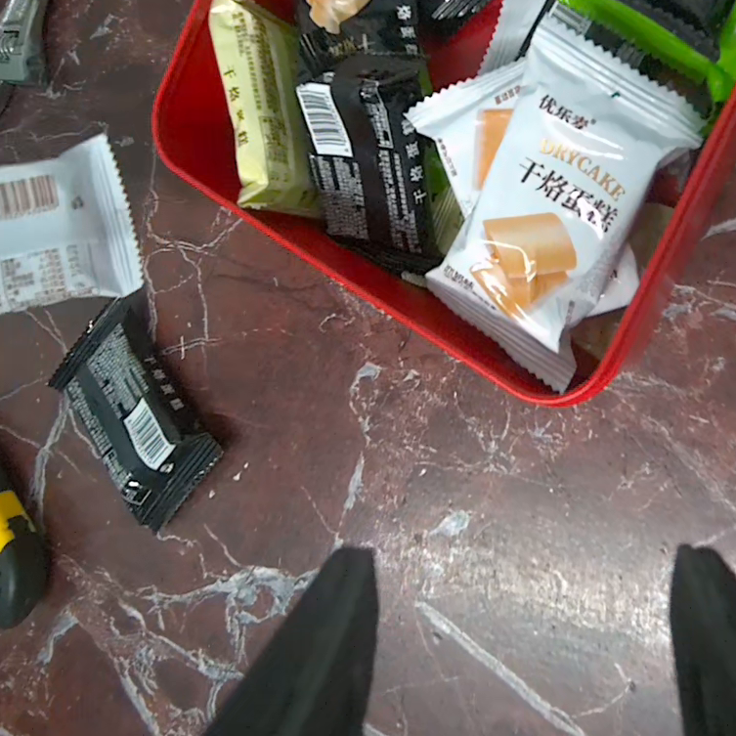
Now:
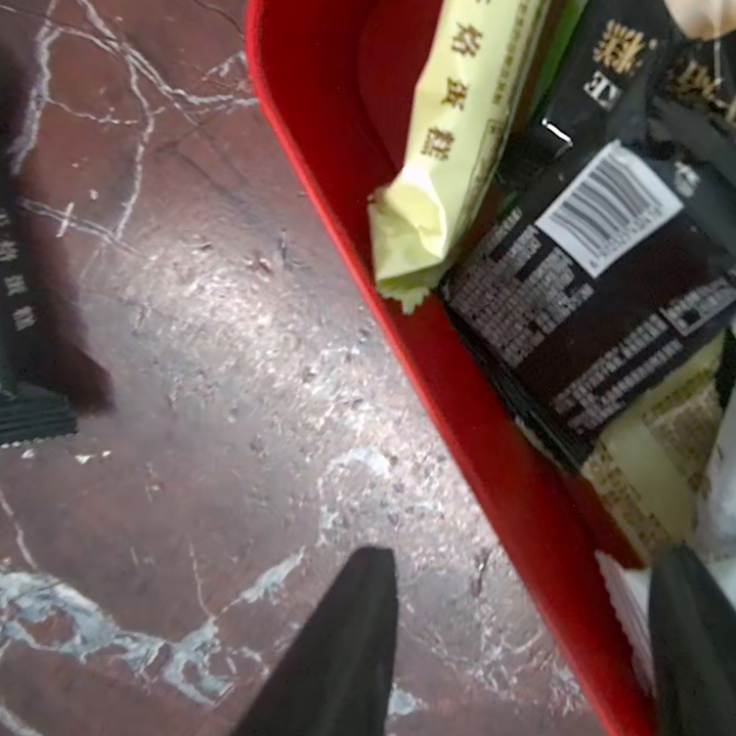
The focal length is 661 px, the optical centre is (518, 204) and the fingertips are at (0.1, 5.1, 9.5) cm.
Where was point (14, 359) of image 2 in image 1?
[177, 425]
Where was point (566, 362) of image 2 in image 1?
[379, 212]
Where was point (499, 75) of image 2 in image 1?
[254, 98]
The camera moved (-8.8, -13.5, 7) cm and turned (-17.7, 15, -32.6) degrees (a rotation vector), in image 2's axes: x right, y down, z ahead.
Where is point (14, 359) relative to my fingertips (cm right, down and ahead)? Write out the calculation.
In image 1: (177, 425)
Lens distortion: small
Without the rotation = (177, 425) rotated by (17.7, -15, 32.6) degrees = (-94, -68)
Disparity in y = -68 - 359 = -427 px
Pixels from centre = -68 - 204 = -272 px
Depth = (focal length * move down - pixels from centre * move ahead) / disparity = (661 * (-13.5) - (-272) * 7) / (-427) = (-8923.5 - (-1904)) / (-427) = -7019.5 / (-427) = 16.4 cm
Right of the camera: about -12.5 cm
Down from the camera: about 3.6 cm
From the fingertips = (right, down, depth) - fingertips = (-12.5, 3.6, 16.4) - (0.1, 5.1, 9.5) = (-12.6, -1.5, 6.9) cm
Between the fingers? no
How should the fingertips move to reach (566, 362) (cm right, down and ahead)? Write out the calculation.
In image 1: (379, 212)
Lens distortion: small
Without the rotation = (379, 212) rotated by (17.7, -15, 32.6) degrees = (260, -142)
Disparity in y = -142 - 362 = -504 px
Pixels from centre = -142 - 204 = -346 px
Depth = (focal length * move down - pixels from centre * move ahead) / disparity = (661 * (-13.5) - (-346) * 7) / (-504) = (-8923.5 - (-2422)) / (-504) = -6501.5 / (-504) = 12.9 cm
Right of the camera: about 0.9 cm
Down from the camera: about 2.9 cm
From the fingertips = (right, down, depth) - fingertips = (0.9, 2.9, 12.9) - (0.1, 5.1, 9.5) = (0.8, -2.2, 3.4) cm
Between the fingers? no
